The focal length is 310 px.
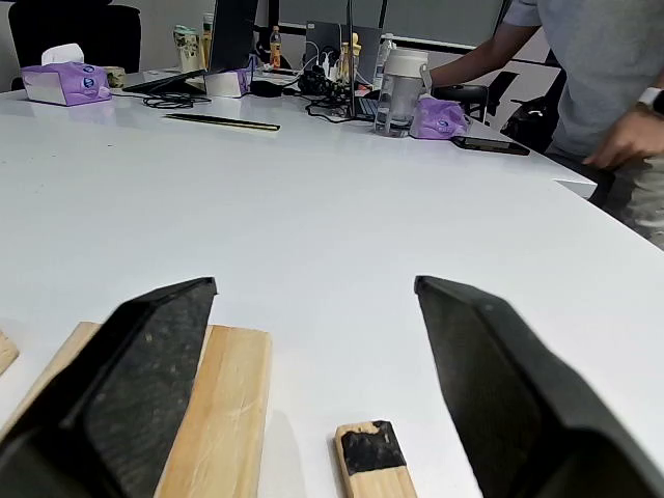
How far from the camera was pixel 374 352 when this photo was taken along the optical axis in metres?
0.182

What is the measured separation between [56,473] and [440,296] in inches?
3.26

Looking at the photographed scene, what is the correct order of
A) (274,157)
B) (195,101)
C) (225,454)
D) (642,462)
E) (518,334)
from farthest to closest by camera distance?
(195,101)
(274,157)
(225,454)
(518,334)
(642,462)

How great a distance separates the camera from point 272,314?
0.648 ft

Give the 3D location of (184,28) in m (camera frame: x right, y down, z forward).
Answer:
(-0.423, -0.710, 0.935)

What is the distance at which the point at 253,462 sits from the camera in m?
0.108

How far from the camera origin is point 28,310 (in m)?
0.180

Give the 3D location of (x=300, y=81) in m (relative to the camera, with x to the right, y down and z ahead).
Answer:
(-0.082, -0.579, 0.984)

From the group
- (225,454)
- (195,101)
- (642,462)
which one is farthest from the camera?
(195,101)

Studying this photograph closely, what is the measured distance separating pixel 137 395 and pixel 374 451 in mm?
94

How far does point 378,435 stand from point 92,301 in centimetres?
18.1

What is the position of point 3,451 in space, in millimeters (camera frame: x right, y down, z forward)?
(-45, 26, 42)

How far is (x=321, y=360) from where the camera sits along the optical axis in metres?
0.173

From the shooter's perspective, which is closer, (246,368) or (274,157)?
(246,368)

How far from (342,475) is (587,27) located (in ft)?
2.842

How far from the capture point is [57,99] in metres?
0.561

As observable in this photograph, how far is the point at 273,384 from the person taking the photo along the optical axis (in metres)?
0.159

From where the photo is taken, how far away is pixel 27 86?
1.847 ft

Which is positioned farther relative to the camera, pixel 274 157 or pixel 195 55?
pixel 195 55

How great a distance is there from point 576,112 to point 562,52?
131mm

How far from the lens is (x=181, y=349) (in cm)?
7.9

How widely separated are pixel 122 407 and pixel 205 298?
0.137ft

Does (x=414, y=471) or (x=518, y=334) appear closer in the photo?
(x=518, y=334)
